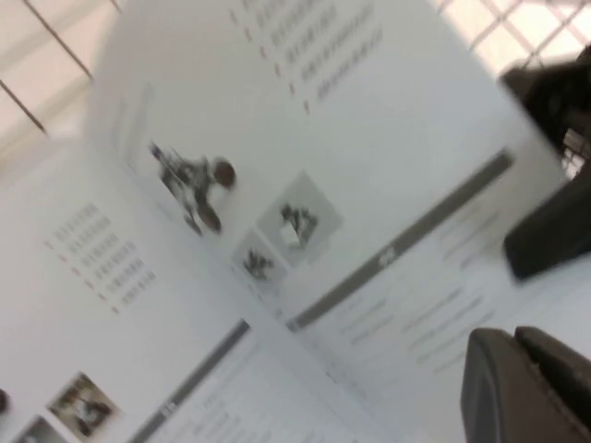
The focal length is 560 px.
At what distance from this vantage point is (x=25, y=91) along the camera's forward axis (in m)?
0.398

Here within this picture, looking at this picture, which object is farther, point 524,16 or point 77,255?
point 524,16

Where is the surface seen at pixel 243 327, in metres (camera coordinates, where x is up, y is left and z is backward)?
(-0.064, 0.032, -0.364)

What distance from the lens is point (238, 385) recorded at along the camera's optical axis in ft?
1.158

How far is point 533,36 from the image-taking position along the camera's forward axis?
497 mm

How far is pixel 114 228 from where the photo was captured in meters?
0.360

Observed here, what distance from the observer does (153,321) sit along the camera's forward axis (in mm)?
349

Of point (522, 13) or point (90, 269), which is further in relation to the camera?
point (522, 13)

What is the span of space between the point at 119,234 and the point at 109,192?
0.030 m

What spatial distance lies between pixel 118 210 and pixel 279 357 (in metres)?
0.142

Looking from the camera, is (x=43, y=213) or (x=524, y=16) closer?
(x=43, y=213)

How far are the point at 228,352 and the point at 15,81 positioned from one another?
0.244m

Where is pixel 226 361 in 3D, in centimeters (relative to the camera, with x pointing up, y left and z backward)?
(-8.4, 4.2, -35.5)

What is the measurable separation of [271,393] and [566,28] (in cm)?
41.4

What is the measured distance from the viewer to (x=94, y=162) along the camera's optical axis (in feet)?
1.220

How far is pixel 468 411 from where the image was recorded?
4.38 inches

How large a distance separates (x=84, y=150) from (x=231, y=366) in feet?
0.567

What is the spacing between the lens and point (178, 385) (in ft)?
1.132

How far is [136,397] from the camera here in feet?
1.117

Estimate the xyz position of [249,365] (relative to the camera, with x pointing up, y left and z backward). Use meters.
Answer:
(-0.087, 0.027, -0.358)

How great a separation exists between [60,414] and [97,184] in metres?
0.144
